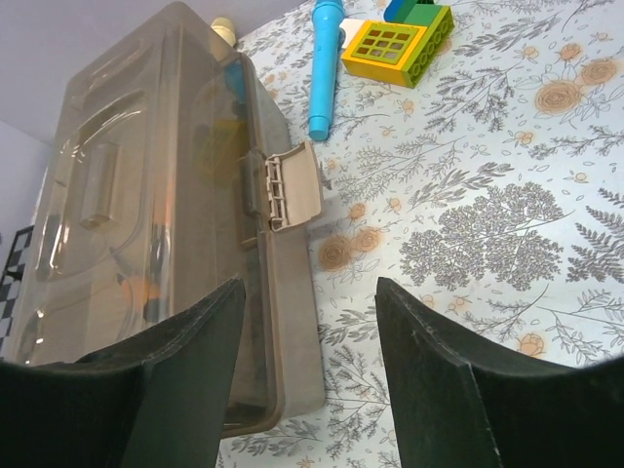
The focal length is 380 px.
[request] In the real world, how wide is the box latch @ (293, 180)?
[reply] 5.3 centimetres.
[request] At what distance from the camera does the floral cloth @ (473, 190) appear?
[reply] 38.9 centimetres.
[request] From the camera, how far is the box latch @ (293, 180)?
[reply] 38.6 centimetres.
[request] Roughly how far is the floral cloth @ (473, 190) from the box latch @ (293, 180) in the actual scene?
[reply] 18.3 centimetres.
